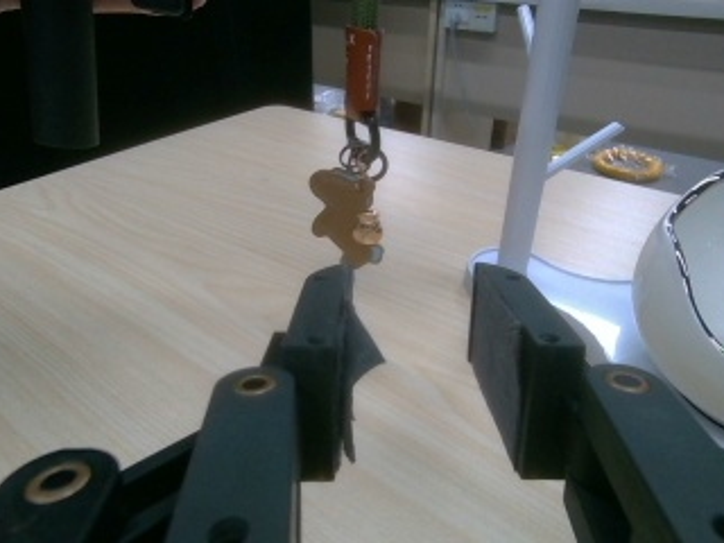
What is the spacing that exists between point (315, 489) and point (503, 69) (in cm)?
170.5

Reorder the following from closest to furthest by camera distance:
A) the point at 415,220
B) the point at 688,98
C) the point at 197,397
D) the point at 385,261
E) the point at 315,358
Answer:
the point at 315,358 < the point at 197,397 < the point at 385,261 < the point at 415,220 < the point at 688,98

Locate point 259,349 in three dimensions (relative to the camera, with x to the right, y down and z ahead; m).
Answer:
(-0.060, 0.045, 0.287)

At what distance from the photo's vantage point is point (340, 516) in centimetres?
20.4

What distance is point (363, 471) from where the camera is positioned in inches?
8.71

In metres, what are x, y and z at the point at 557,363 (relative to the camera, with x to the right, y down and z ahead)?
(0.029, 0.014, 0.073)

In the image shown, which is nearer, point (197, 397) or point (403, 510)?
point (403, 510)

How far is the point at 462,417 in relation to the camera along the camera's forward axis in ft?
0.804

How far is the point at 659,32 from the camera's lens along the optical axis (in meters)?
1.328

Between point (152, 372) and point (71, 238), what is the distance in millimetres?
184

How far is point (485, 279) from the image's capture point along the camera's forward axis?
97 millimetres

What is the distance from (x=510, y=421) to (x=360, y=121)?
16.8 cm

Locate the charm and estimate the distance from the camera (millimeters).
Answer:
(342, 222), 256 millimeters

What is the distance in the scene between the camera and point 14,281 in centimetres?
34.3

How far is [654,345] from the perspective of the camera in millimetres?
225

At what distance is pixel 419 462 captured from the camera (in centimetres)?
22.5

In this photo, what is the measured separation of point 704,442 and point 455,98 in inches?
74.04

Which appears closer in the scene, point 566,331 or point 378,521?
point 566,331
